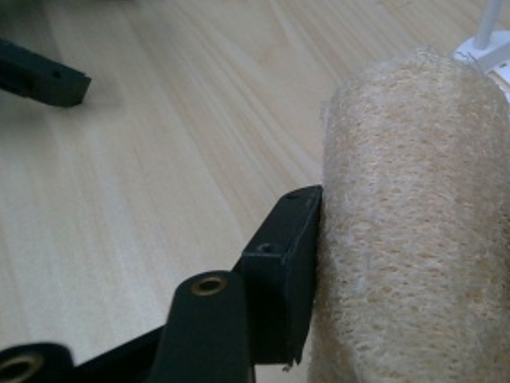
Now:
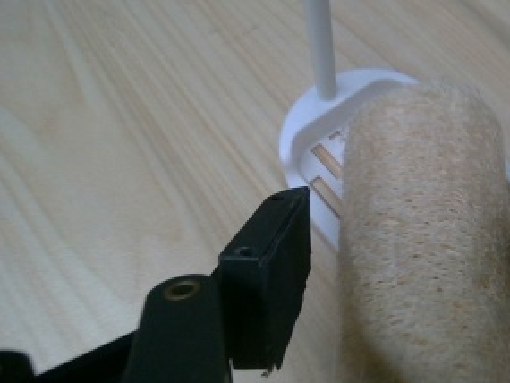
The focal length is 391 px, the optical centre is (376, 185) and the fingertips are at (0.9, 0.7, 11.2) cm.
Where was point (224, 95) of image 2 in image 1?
[391, 47]
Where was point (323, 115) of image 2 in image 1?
[478, 59]
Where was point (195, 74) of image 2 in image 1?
[368, 31]
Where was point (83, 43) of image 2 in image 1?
[284, 6]
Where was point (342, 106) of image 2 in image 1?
[490, 55]
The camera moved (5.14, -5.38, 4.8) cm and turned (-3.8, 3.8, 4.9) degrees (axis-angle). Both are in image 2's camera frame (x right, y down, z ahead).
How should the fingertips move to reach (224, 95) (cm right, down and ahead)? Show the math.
Same point in image 1: (391, 47)
Lens distortion: small
Without the rotation = (391, 47) rotated by (3.8, -3.8, -4.9) degrees = (352, 17)
Parallax in x = 352 - 224 = 128 px
Pixels from centre = 352 - 376 = -24 px
Depth = (focal length * move right - pixels from centre * move ahead) / parallax = (391 * 5.14 - (-24) * 4.8) / 128 = (2009.74 - (-115.2)) / 128 = 2124.94 / 128 = 16.6 cm
Right of the camera = (x - centre x) * depth / focal length = (224 - 376) * 16.6 / 391 = -6.5 cm
Down from the camera = (y - centre y) * depth / focal length = (95 - 185) * 16.6 / 391 = -3.8 cm
From the fingertips = (right, down, depth) - fingertips = (-6.5, -3.8, 16.6) - (0.9, 0.7, 11.2) = (-7.4, -4.5, 5.4) cm
Between the fingers? no
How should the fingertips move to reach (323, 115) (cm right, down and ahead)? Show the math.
Same point in image 1: (478, 59)
Lens distortion: small
Without the rotation = (478, 59) rotated by (3.8, -3.8, -4.9) degrees = (441, 24)
Parallax in x = 441 - 323 = 118 px
Pixels from centre = 441 - 376 = 65 px
Depth = (focal length * move right - pixels from centre * move ahead) / parallax = (391 * 5.14 - 65 * 4.8) / 118 = (2009.74 - 312) / 118 = 1697.74 / 118 = 14.4 cm
Right of the camera = (x - centre x) * depth / focal length = (323 - 376) * 14.4 / 391 = -2.0 cm
Down from the camera = (y - centre y) * depth / focal length = (115 - 185) * 14.4 / 391 = -2.6 cm
From the fingertips = (right, down, depth) - fingertips = (-2.0, -2.6, 14.4) - (0.9, 0.7, 11.2) = (-2.9, -3.3, 3.2) cm
Between the fingers? no
